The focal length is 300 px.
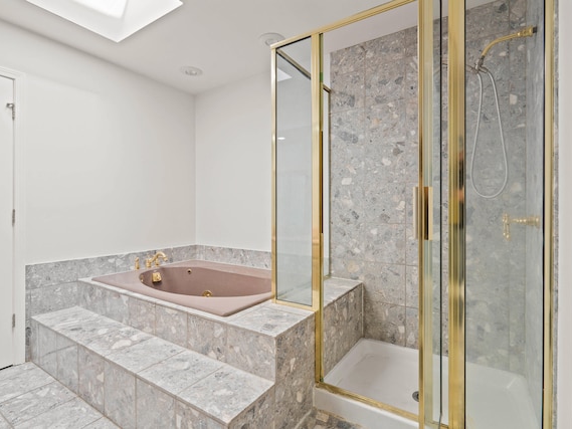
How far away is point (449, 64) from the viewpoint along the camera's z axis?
85cm

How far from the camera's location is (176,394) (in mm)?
1316

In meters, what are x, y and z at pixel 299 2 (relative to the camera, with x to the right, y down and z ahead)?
(0.08, -1.37, 1.94)

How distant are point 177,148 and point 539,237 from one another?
128 inches

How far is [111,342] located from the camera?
1.81 m

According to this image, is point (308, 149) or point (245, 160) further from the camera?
point (245, 160)

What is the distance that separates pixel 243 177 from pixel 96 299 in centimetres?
168

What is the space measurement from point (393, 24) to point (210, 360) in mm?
2462

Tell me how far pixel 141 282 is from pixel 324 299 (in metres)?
1.47

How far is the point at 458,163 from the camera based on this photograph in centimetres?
81

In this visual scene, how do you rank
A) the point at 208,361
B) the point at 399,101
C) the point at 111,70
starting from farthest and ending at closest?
the point at 111,70, the point at 399,101, the point at 208,361

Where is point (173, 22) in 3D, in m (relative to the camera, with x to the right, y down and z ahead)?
(-0.80, -1.36, 2.13)

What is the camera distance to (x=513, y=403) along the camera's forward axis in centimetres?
76

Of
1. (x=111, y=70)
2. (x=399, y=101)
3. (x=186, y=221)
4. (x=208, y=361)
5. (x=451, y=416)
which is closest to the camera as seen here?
(x=451, y=416)

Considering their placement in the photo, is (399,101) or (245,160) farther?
(245,160)

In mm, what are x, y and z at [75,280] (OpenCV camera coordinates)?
(-1718, 542, 2458)

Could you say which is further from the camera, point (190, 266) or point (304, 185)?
point (190, 266)

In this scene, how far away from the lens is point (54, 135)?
236 centimetres

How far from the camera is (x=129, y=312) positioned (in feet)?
6.77

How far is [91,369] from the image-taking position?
5.61 feet

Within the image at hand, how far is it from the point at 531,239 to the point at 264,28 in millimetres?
2185

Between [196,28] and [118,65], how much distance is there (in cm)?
104

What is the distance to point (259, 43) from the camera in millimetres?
2423
